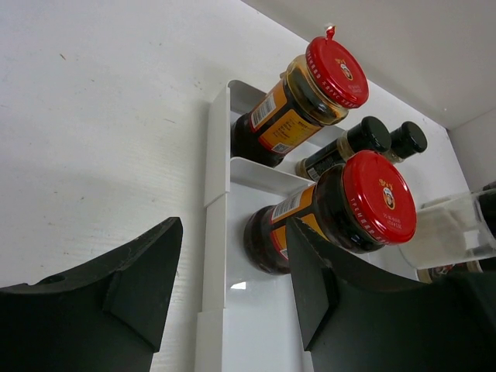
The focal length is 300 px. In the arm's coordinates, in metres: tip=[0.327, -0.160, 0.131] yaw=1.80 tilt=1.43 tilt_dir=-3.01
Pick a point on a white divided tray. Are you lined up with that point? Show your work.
White divided tray: at (249, 329)
Where the gripper would land if lowered straight down: (154, 274)
Offset right in the picture ≈ 0.087 m
Offset up in the picture ≈ -0.036 m
Picture right, in the arm's axes = (cos(yaw), sin(yaw)) = (cos(1.80), sin(1.80)) = (-0.227, 0.974)
Picture up, in the arm's axes = (-sin(yaw), cos(yaw)) = (-0.974, -0.227)
Move = offset right * picture right + offset up * picture up = 0.087 * (-0.227, 0.974) + (-0.036) * (-0.974, -0.227) = (0.015, 0.093) m
Goal = tip + move = (0.327, -0.160) + (0.015, 0.093) = (0.342, -0.067) m
Distance to move = sqrt(0.015^2 + 0.093^2) = 0.094 m
Lined up (within 0.02 m)? 0.094 >= 0.02, so no
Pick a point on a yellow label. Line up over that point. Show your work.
Yellow label: at (290, 131)
Where the gripper would land if lowered straight down: (154, 274)
Offset right in the picture ≈ 0.079 m
Offset up in the picture ≈ 0.120 m
Picture right, in the arm's axes = (cos(yaw), sin(yaw)) = (cos(1.80), sin(1.80)) = (-0.227, 0.974)
Picture up, in the arm's axes = (-sin(yaw), cos(yaw)) = (-0.974, -0.227)
Move = offset right * picture right + offset up * picture up = 0.079 * (-0.227, 0.974) + 0.120 * (-0.974, -0.227) = (-0.135, 0.050) m
Goal = tip + move = (0.327, -0.160) + (-0.135, 0.050) = (0.192, -0.110) m
Distance to move = sqrt((-0.135)^2 + 0.050^2) = 0.144 m
Lined up before moving (within 0.02 m)? 0.144 >= 0.02, so no
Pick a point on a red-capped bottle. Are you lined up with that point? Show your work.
Red-capped bottle: at (359, 205)
Where the gripper would land if lowered straight down: (154, 274)
Offset right in the picture ≈ 0.078 m
Offset up in the picture ≈ 0.023 m
Picture right, in the arm's axes = (cos(yaw), sin(yaw)) = (cos(1.80), sin(1.80)) = (-0.227, 0.974)
Picture up, in the arm's axes = (-sin(yaw), cos(yaw)) = (-0.974, -0.227)
Move = offset right * picture right + offset up * picture up = 0.078 * (-0.227, 0.974) + 0.023 * (-0.974, -0.227) = (-0.040, 0.071) m
Goal = tip + move = (0.327, -0.160) + (-0.040, 0.071) = (0.287, -0.089) m
Distance to move = sqrt((-0.040)^2 + 0.071^2) = 0.081 m
Lined up (within 0.02 m)? 0.081 >= 0.02, so no
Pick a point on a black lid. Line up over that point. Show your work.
Black lid: at (370, 135)
Where the gripper would land if lowered straight down: (154, 274)
Offset right in the picture ≈ 0.158 m
Offset up in the picture ≈ 0.131 m
Picture right, in the arm's axes = (cos(yaw), sin(yaw)) = (cos(1.80), sin(1.80)) = (-0.227, 0.974)
Picture up, in the arm's axes = (-sin(yaw), cos(yaw)) = (-0.974, -0.227)
Move = offset right * picture right + offset up * picture up = 0.158 * (-0.227, 0.974) + 0.131 * (-0.974, -0.227) = (-0.163, 0.124) m
Goal = tip + move = (0.327, -0.160) + (-0.163, 0.124) = (0.164, -0.036) m
Distance to move = sqrt((-0.163)^2 + 0.124^2) = 0.205 m
Lined up before moving (within 0.02 m)? 0.205 >= 0.02, so no
